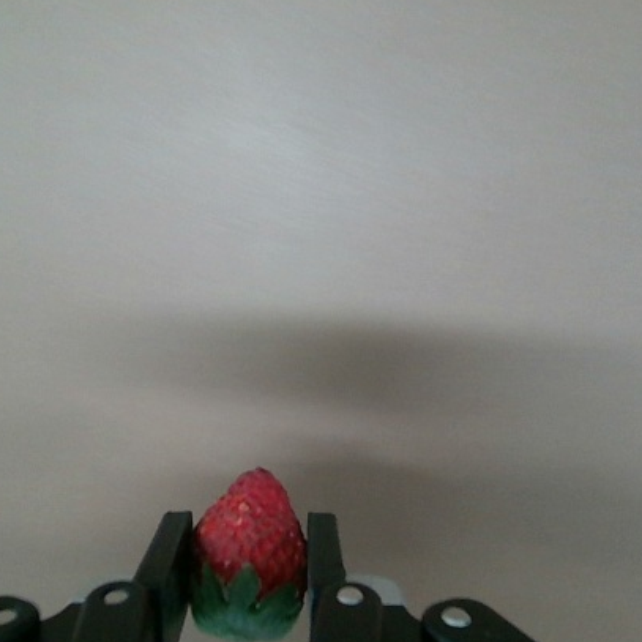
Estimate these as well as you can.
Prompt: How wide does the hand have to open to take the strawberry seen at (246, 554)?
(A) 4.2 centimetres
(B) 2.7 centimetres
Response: (B) 2.7 centimetres

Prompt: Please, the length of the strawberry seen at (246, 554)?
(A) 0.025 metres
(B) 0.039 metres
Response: (B) 0.039 metres

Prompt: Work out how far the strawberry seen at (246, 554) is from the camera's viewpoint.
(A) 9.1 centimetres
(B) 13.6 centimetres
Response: (B) 13.6 centimetres

